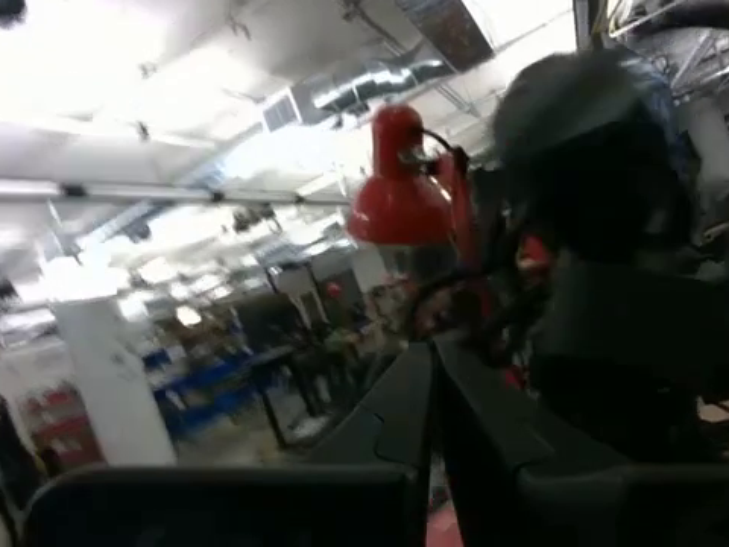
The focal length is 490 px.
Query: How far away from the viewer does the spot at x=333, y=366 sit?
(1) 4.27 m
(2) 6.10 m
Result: 1
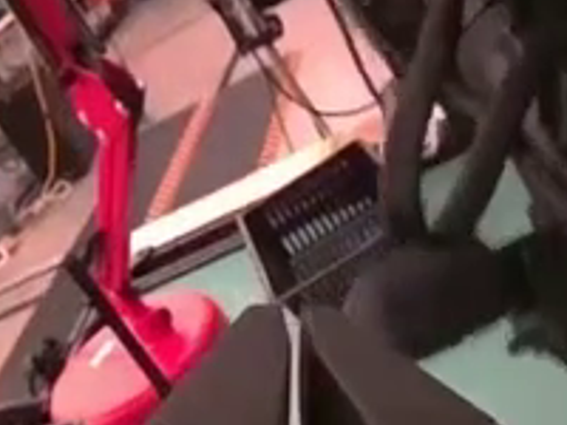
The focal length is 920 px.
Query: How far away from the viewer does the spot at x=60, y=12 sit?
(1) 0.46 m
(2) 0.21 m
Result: 1
